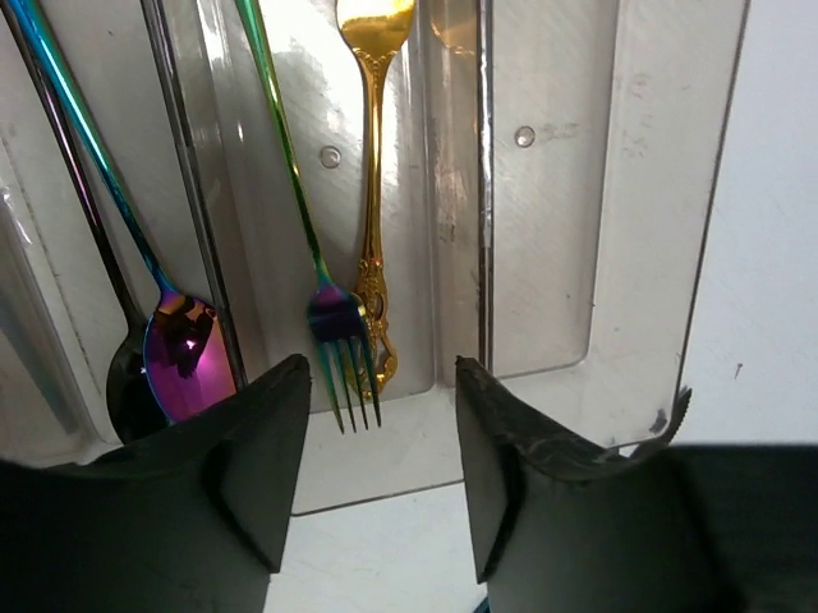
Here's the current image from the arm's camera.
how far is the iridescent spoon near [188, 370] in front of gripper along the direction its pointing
Approximately 0.8 in.

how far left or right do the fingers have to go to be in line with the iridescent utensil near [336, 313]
0.8 in to the left.

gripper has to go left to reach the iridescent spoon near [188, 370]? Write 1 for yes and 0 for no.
1

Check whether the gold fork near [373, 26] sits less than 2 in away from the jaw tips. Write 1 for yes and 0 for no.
0

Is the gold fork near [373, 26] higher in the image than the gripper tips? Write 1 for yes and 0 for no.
1.

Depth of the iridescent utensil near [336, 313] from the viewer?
Approximately 8.3 in.

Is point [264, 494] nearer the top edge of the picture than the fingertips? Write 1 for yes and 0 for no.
0.

